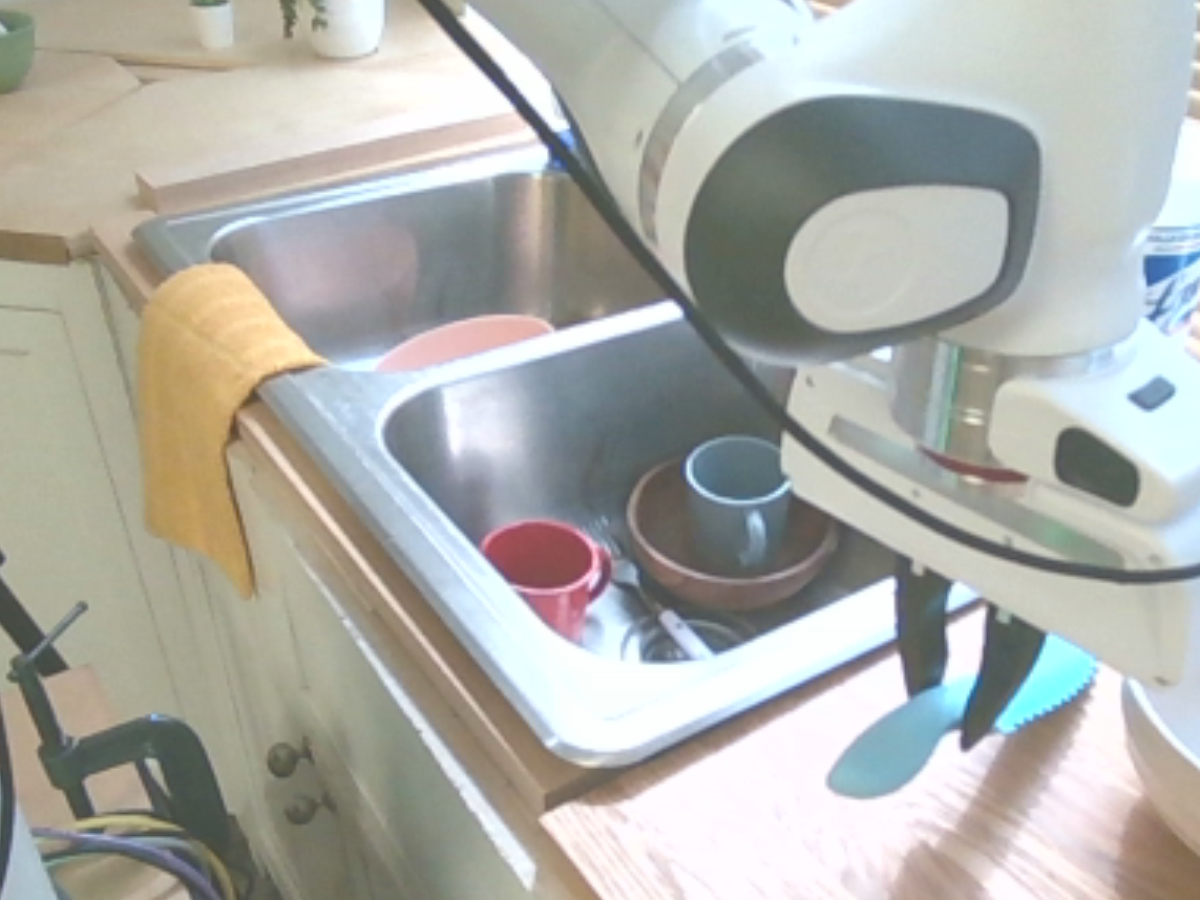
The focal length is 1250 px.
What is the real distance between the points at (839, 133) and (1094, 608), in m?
0.214
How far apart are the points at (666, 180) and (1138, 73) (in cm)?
14.2
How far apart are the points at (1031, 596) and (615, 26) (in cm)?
26.1
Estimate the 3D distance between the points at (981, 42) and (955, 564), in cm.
21.8
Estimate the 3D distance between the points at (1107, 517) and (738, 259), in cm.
16.6
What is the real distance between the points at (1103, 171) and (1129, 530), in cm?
12.1
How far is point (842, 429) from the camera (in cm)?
53.1
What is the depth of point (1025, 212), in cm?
37.2
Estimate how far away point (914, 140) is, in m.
0.349
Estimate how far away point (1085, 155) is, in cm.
37.8
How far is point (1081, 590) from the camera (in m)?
0.464
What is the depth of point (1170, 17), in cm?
36.4
